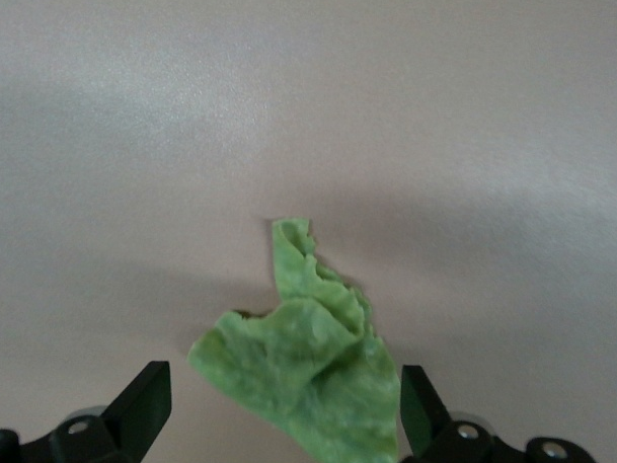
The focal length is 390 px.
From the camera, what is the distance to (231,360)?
0.193 metres

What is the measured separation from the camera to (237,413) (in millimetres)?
204

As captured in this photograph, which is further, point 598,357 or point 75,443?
point 598,357

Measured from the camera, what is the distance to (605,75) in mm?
172

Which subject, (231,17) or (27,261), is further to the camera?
(27,261)

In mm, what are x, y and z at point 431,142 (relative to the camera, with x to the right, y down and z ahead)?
(56, -41, 179)

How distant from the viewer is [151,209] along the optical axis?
7.39 inches

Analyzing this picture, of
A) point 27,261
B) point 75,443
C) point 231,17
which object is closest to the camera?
point 75,443

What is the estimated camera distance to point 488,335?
19.3 cm

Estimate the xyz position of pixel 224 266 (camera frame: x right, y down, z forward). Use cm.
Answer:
(-4.1, 1.7, 19.1)

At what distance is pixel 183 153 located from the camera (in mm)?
183

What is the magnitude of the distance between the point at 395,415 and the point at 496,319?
70 mm

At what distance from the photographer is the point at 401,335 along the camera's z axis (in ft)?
0.639

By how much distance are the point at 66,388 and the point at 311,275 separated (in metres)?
0.145

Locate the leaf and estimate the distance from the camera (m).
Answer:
(308, 378), 0.183 m

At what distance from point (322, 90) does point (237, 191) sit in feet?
0.198

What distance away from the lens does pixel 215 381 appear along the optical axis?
19.1cm

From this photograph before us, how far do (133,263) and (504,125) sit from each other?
0.613 feet
